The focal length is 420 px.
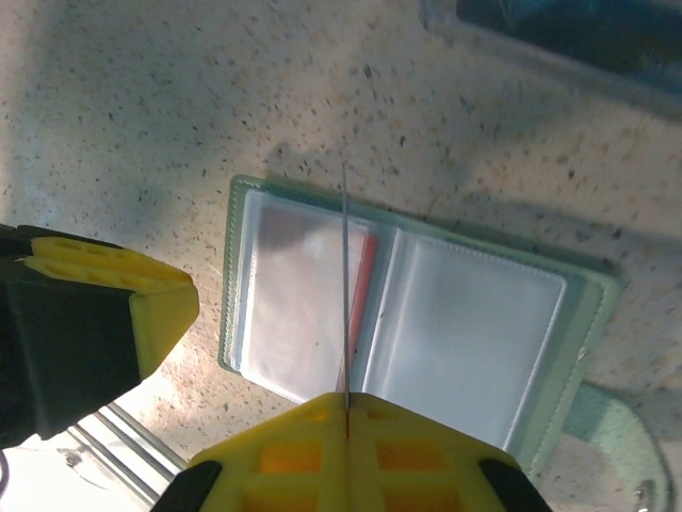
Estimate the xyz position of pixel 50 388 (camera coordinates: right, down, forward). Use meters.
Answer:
(-0.095, 0.042, 0.134)

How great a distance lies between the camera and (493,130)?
144 mm

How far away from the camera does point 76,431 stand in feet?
1.074

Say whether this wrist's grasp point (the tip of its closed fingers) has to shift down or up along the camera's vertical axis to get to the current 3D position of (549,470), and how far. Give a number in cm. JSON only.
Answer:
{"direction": "down", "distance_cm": 4.8}

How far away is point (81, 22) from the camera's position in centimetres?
22.4

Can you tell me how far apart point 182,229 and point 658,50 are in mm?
210

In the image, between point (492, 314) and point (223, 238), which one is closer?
point (492, 314)

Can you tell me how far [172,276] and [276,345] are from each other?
0.056 metres

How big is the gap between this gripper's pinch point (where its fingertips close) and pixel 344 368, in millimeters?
89

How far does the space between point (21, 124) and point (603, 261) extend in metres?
0.336

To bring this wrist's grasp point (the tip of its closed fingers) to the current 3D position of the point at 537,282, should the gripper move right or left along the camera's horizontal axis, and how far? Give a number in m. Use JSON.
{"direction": "right", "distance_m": 0.065}

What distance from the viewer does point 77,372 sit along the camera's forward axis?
0.137 metres

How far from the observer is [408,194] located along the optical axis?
16.3 centimetres

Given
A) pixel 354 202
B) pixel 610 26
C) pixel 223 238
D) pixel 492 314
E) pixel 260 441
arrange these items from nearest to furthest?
pixel 260 441, pixel 610 26, pixel 492 314, pixel 354 202, pixel 223 238

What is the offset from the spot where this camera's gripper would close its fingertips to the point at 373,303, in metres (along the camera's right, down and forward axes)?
(0.011, -0.017, 0.078)

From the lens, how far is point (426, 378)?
0.168 m

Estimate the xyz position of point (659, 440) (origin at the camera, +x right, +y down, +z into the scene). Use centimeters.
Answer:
(10.9, 6.2, 14.2)

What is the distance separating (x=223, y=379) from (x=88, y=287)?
0.117 m

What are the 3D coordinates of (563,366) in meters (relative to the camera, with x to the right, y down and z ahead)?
(0.077, 0.037, 0.145)

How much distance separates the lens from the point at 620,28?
0.120m

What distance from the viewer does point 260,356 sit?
20.2cm

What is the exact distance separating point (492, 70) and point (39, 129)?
10.73 inches

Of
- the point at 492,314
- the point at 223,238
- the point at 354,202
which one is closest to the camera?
the point at 492,314

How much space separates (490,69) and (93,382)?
0.172 metres

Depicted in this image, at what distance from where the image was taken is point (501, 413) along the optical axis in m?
0.158

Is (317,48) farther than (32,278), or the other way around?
(317,48)

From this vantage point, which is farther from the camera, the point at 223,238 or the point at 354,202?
the point at 223,238
